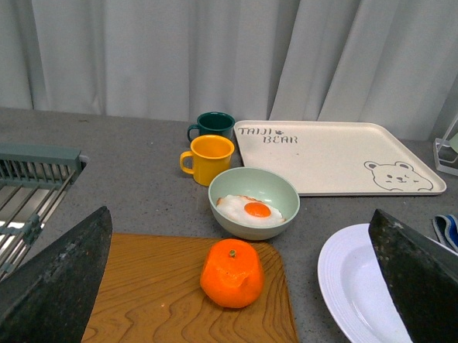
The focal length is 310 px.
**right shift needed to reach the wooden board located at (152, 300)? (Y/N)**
N

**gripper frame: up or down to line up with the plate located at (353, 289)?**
To aim directly at the plate located at (353, 289), the end effector must shift, in its own frame, down.

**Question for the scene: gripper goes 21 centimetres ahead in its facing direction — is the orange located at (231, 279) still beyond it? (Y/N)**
N

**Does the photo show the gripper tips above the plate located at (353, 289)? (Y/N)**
Y.

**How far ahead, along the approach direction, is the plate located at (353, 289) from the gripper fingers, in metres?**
0.175 metres more.

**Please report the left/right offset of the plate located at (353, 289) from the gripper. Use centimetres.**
I'd say 17.1 centimetres to the right.

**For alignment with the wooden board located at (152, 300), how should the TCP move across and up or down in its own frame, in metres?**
You'd move 0.077 metres to the left and 0.252 metres down.

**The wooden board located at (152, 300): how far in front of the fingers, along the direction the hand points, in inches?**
Still 6.0 inches.

